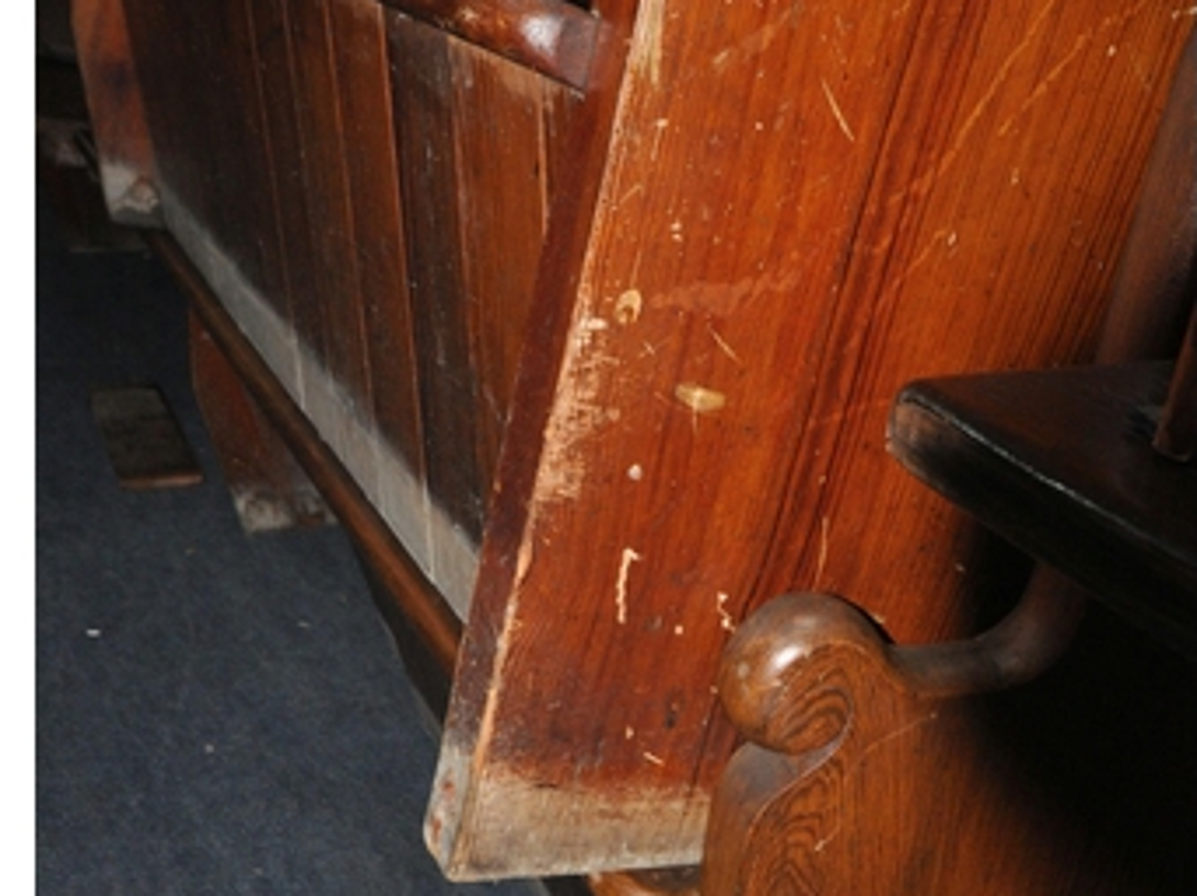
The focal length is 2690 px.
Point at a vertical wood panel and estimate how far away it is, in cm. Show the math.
Pixel: (439, 260)
Endpoints: (411, 19), (463, 526)
Apparent span = √((463 − 411)² + (526 − 19)²) = 510 px
Physical span ≈ 38.0 cm
Distance = focal length × physical span ÷ apparent span = 2690 × 38.0 ÷ 510 = 200.4 cm
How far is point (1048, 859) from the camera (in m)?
1.895
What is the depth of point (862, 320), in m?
1.695
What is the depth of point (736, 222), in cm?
163.1
